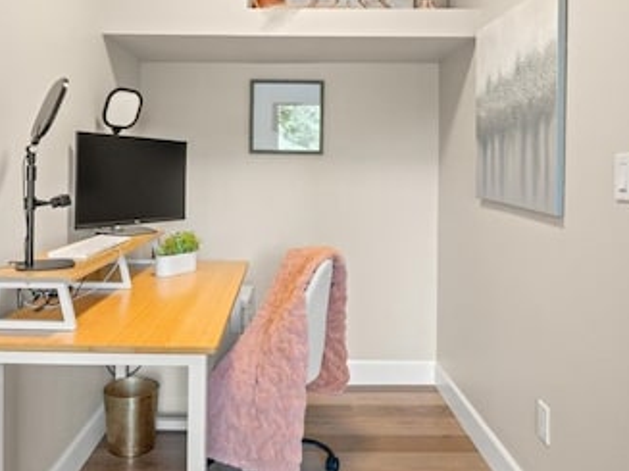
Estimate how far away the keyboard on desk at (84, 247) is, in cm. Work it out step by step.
Endpoints: (55, 258), (123, 236)
Physical span ≈ 24.2 cm
Span in the image = √((123 - 55)² + (258 - 236)²) = 71 px
Focal length ≈ 570 px
Depth = focal length × physical span / span in the image = 570 × 24.2 / 71 = 194.3 cm
